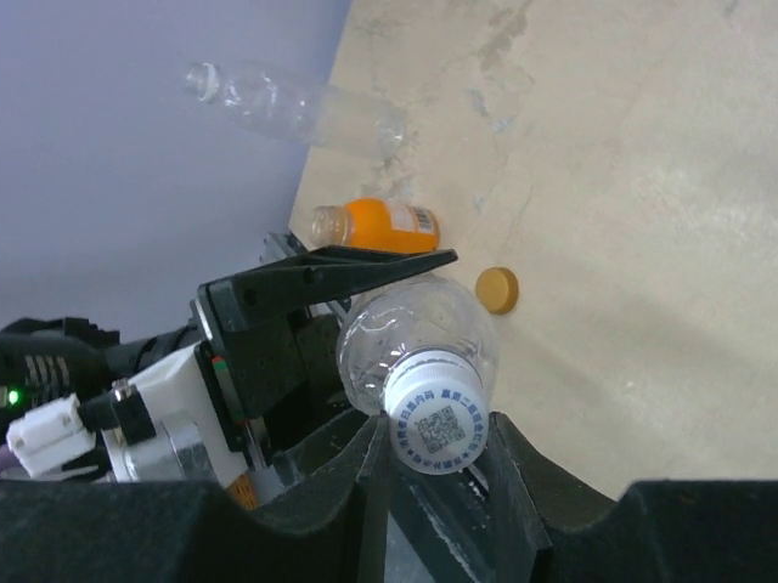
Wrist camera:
A graduated filter darkens the photo progressively toward its bottom edge. Which of the bottle at (293,108) or the printed code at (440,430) gets darkened more?
the printed code
Suppose the printed code gets towed away from the bottle at (293,108). Which side of the printed code is at the back, right or left?
left
Scanning the image column by column from left to right, which do you reach first, the printed code or the bottle at (293,108)?
the bottle
